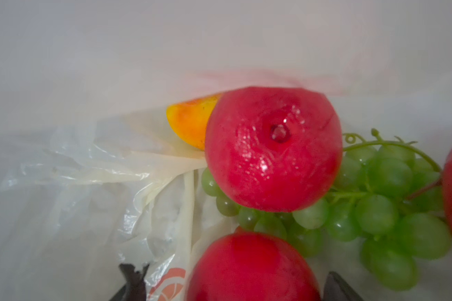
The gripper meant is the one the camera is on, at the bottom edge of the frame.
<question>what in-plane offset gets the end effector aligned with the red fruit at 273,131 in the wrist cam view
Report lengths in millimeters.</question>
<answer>That's 12 millimeters to the right and 59 millimeters up.</answer>
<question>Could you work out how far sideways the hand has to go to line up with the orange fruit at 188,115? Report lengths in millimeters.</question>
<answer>Probably 31 millimeters to the left.</answer>
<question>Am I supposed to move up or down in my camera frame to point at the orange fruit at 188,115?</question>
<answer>Up, toward the orange fruit at 188,115.</answer>
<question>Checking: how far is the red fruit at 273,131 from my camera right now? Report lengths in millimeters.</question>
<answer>Roughly 79 millimeters from the viewpoint.</answer>
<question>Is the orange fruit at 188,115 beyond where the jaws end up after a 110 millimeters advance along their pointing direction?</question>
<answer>Nope</answer>
